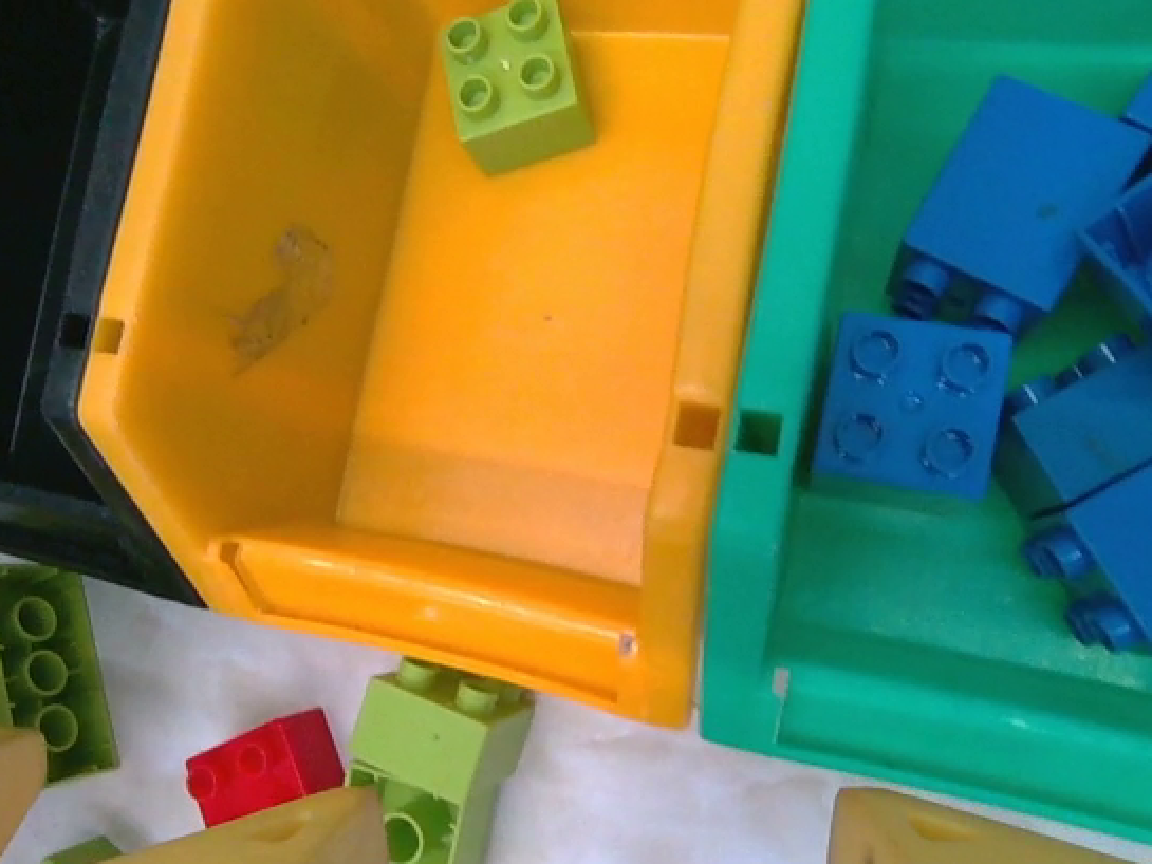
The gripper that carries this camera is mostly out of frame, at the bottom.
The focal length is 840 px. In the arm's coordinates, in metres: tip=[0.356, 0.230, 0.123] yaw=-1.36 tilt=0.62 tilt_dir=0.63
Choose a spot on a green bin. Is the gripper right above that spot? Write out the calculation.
Green bin: pixel (814, 634)
Spot straight below the gripper: (708, 733)
Gap right in the image ≈ 0.020 m
Gap up in the image ≈ 0.018 m
Image right, in the arm's axes = (cos(yaw), sin(yaw)) = (cos(-1.36), sin(-1.36)) = (0.209, -0.978)
Image up, in the arm's axes = (-sin(yaw), cos(yaw)) = (0.978, 0.209)
Move = gap right * image right + gap up * image up = 0.020 * (0.209, -0.978) + 0.018 * (0.978, 0.209) = (0.022, -0.016) m
Goal = tip + move = (0.356, 0.230) + (0.022, -0.016) = (0.378, 0.214) m
Length of the move = sqrt(0.022^2 + (-0.016)^2) = 0.027 m
Lined up (within 0.02 m)? 0.027 >= 0.02, so no
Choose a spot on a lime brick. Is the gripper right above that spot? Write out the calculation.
Lime brick: pixel (434, 784)
Spot straight below the gripper: (708, 733)
Gap right in the image ≈ -0.064 m
Gap up in the image ≈ -0.015 m
Image right, in the arm's axes = (cos(yaw), sin(yaw)) = (cos(-1.36), sin(-1.36)) = (0.209, -0.978)
Image up, in the arm's axes = (-sin(yaw), cos(yaw)) = (0.978, 0.209)
Move = gap right * image right + gap up * image up = -0.064 * (0.209, -0.978) + (-0.015) * (0.978, 0.209) = (-0.028, 0.059) m
Goal = tip + move = (0.356, 0.230) + (-0.028, 0.059) = (0.328, 0.289) m
Length of the move = sqrt((-0.028)^2 + 0.059^2) = 0.065 m
Lined up (within 0.02 m)? 0.065 >= 0.02, so no
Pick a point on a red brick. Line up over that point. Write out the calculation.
Red brick: pixel (265, 765)
Spot straight below the gripper: (708, 733)
Gap right in the image ≈ -0.115 m
Gap up in the image ≈ -0.015 m
Image right, in the arm's axes = (cos(yaw), sin(yaw)) = (cos(-1.36), sin(-1.36)) = (0.209, -0.978)
Image up, in the arm's axes = (-sin(yaw), cos(yaw)) = (0.978, 0.209)
Move = gap right * image right + gap up * image up = -0.115 * (0.209, -0.978) + (-0.015) * (0.978, 0.209) = (-0.039, 0.109) m
Goal = tip + move = (0.356, 0.230) + (-0.039, 0.109) = (0.317, 0.339) m
Length of the move = sqrt((-0.039)^2 + 0.109^2) = 0.116 m
Already lined up (within 0.02 m)? 0.116 >= 0.02, so no
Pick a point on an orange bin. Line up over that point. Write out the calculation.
Orange bin: pixel (434, 360)
Spot straight below the gripper: (708, 733)
Gap right in the image ≈ -0.077 m
Gap up in the image ≈ 0.091 m
Image right, in the arm's axes = (cos(yaw), sin(yaw)) = (cos(-1.36), sin(-1.36)) = (0.209, -0.978)
Image up, in the arm's axes = (-sin(yaw), cos(yaw)) = (0.978, 0.209)
Move = gap right * image right + gap up * image up = -0.077 * (0.209, -0.978) + 0.091 * (0.978, 0.209) = (0.073, 0.094) m
Goal = tip + move = (0.356, 0.230) + (0.073, 0.094) = (0.429, 0.324) m
Length of the move = sqrt(0.073^2 + 0.094^2) = 0.119 m
Already lined up (within 0.02 m)? 0.119 >= 0.02, so no
